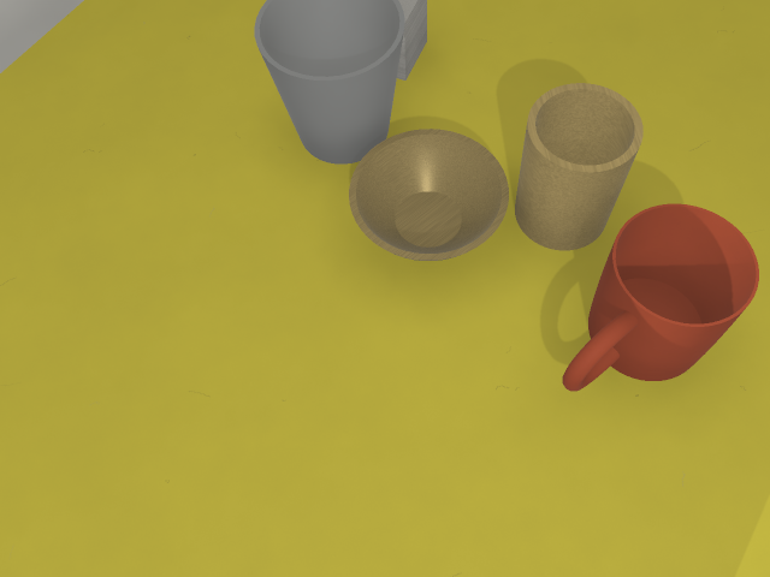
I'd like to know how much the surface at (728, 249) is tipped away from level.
about 90°
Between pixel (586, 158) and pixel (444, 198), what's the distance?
about 9.1cm
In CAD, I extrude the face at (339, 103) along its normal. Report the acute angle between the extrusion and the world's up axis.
about 82°
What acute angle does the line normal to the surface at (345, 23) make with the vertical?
about 82°
